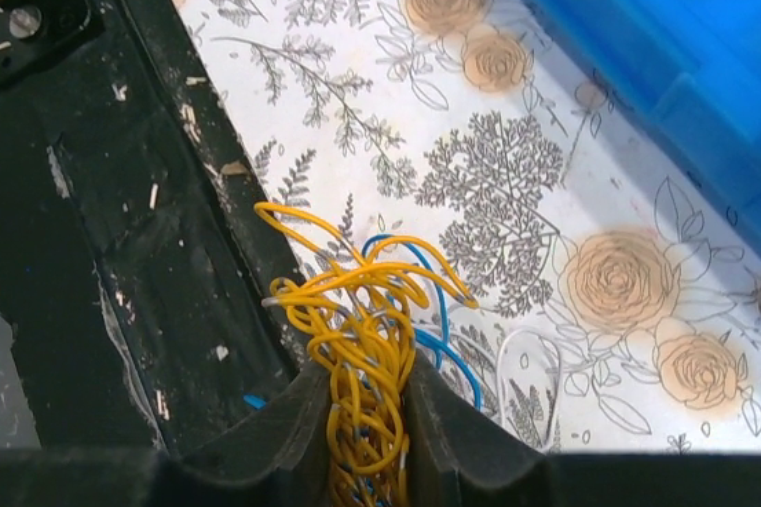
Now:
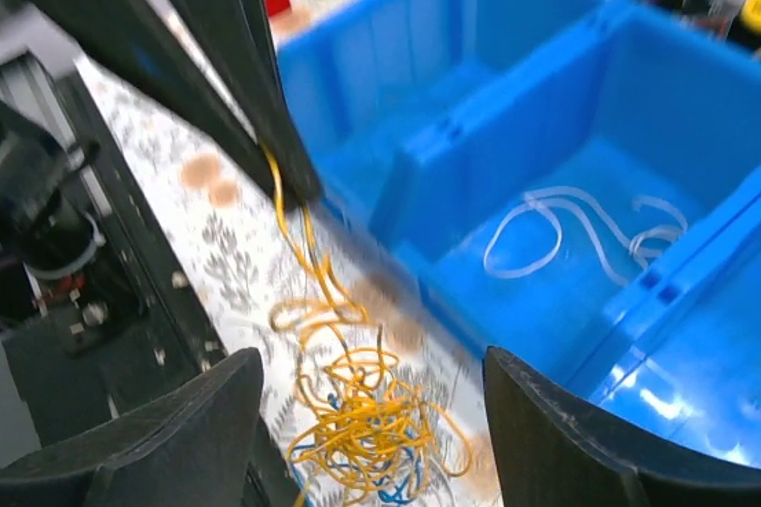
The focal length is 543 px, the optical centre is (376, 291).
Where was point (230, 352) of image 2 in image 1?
[218, 87]
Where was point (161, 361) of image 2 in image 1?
[121, 97]
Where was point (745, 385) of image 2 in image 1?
out of view
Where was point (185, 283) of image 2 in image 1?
out of view
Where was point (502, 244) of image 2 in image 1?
out of view
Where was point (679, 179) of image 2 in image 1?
out of view
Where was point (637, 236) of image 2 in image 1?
out of view
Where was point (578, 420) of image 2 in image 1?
on the gripper
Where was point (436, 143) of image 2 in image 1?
out of view
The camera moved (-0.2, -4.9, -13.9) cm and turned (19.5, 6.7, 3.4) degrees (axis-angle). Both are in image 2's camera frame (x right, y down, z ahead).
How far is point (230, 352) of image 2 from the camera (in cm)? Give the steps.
Match in image 1: (218, 87)
Lens distortion: small
Without the rotation = (218, 87) rotated by (-19.5, -6.7, -3.4) degrees = (152, 288)
Disparity in x = 152 - 230 = -78 px
Pixels from centre = 152 - 376 = -224 px
Depth = (focal length * move right - pixels from centre * move ahead) / disparity = (543 * (-0.2) - (-224) * (-13.9)) / (-78) = (-108.6 - 3113.6) / (-78) = -3222.2 / (-78) = 41.3 cm
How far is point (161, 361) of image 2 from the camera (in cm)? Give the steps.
Match in image 1: (121, 97)
Lens distortion: small
Without the rotation = (121, 97) rotated by (-19.5, -6.7, -3.4) degrees = (50, 301)
Disparity in x = 50 - 161 = -111 px
Pixels from centre = 50 - 376 = -326 px
Depth = (focal length * move right - pixels from centre * move ahead) / disparity = (543 * (-0.2) - (-326) * (-13.9)) / (-111) = (-108.6 - 4531.4) / (-111) = -4640 / (-111) = 41.8 cm
